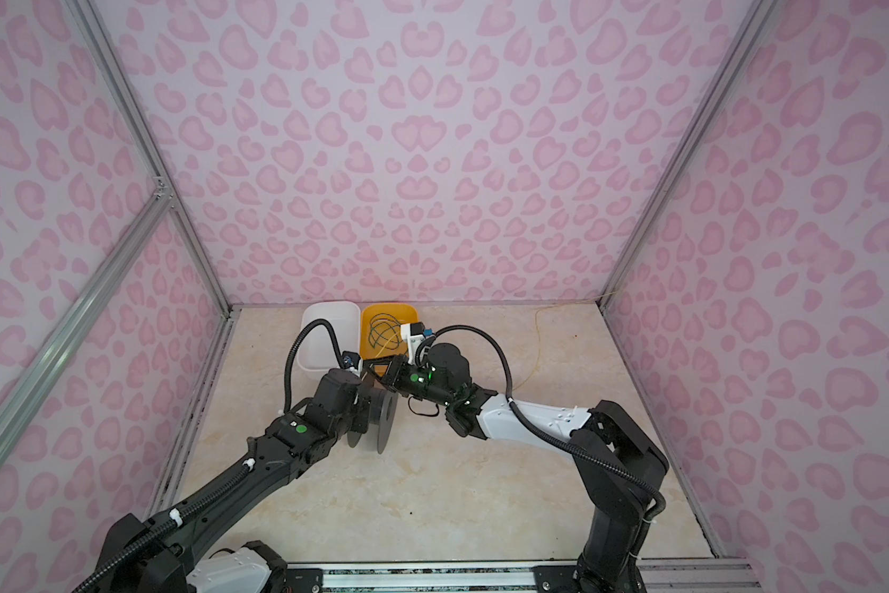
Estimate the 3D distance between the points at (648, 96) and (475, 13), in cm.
40.7
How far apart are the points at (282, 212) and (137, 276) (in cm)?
36.7
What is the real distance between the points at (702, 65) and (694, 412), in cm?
72.5
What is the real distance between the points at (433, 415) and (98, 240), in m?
0.73
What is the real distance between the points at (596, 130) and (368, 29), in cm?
53.2
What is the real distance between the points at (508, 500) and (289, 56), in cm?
101.3
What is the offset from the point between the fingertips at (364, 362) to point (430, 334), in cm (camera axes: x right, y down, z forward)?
13.5, -5.9, -2.7
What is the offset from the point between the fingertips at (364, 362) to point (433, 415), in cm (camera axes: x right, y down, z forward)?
13.7, 10.0, -4.4
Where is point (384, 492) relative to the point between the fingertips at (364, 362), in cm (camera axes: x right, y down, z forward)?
3.9, 28.8, 5.1
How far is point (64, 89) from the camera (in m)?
0.68
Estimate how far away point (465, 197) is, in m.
1.00
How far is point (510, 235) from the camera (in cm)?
108.2
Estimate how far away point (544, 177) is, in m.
0.97
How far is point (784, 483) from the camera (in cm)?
70.7
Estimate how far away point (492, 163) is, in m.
0.94
